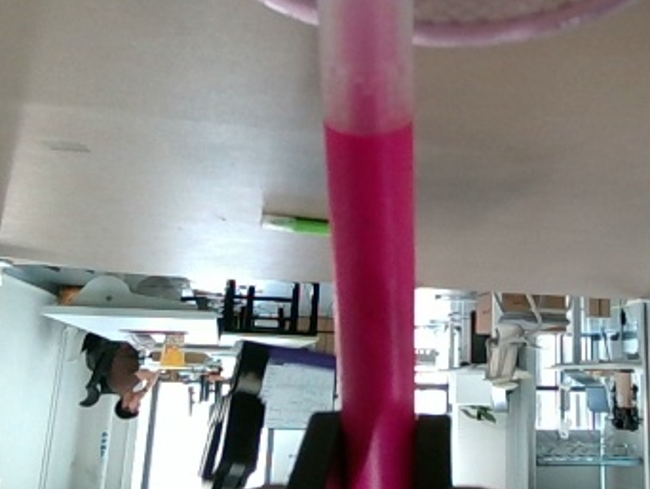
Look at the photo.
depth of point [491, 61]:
0.370 meters
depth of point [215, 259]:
1.071 meters
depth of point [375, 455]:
0.152 meters
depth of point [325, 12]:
0.139 meters
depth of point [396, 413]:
0.152 meters
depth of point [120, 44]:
0.396 meters
